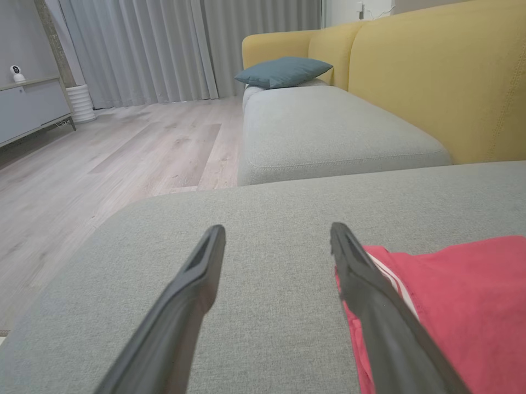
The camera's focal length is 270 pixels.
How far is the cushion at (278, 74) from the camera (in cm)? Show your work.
Actual size ≈ 52.4 cm
Edges: (245, 83), (323, 62)
Apparent size = √((323 − 245)² + (83 − 62)²) = 81 px
Distance from the camera = focal length × actual size / apparent size = 270 × 52.4 / 81 = 174.7 cm
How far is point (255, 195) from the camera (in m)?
0.460
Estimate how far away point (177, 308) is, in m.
0.069
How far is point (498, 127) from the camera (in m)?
0.607
